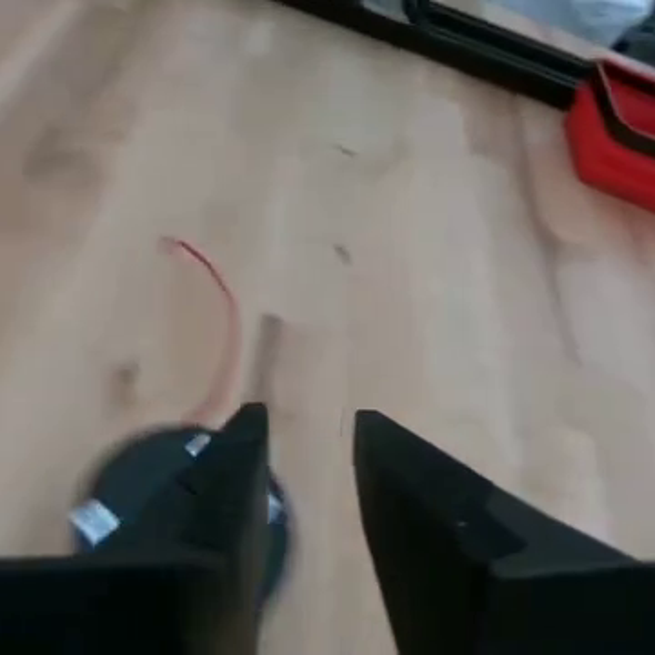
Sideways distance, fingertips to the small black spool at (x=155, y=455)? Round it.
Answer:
Left: 4 centimeters.
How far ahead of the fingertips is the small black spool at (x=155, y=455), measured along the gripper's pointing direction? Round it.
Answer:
7 centimeters.
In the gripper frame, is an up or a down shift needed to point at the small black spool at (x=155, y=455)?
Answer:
Down.
